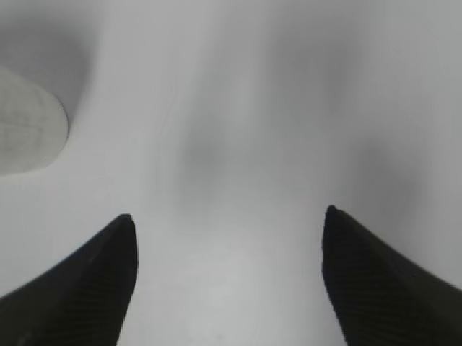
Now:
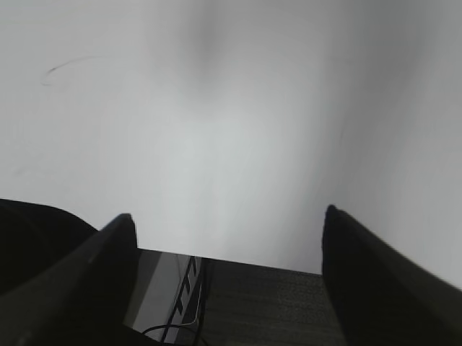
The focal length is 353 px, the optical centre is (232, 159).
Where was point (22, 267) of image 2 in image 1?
out of view
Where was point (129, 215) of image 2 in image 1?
on the gripper
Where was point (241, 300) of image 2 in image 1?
out of view
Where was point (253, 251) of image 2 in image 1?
out of view
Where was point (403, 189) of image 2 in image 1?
out of view
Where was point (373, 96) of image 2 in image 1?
out of view
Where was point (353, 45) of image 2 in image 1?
out of view
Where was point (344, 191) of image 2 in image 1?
out of view
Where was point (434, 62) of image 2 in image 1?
out of view
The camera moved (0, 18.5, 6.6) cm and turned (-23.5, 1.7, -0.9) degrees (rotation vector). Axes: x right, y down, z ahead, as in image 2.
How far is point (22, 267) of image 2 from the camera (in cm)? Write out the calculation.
In image 1: out of view, so can't triangulate
Depth by eye ≈ 39.5 cm
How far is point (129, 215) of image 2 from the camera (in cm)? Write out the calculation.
In image 1: it moves with the camera, so can't triangulate
Depth by eye ≈ 24.4 cm
